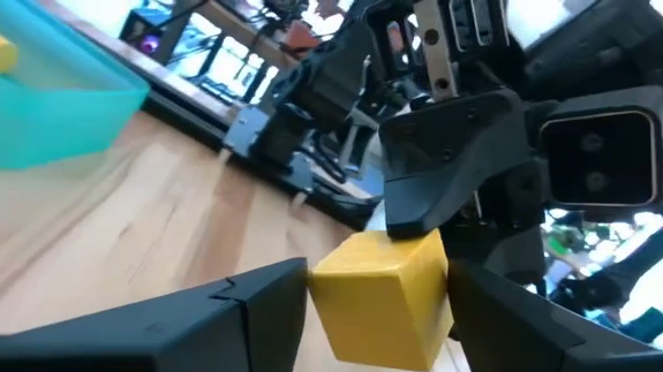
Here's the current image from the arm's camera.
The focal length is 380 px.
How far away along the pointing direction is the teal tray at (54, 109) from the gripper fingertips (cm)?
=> 14.8
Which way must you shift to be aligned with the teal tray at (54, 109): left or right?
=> left
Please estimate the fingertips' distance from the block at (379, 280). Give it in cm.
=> 1.5
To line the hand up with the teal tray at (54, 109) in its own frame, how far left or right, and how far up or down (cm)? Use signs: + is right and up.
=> [-19.6, 3.6]
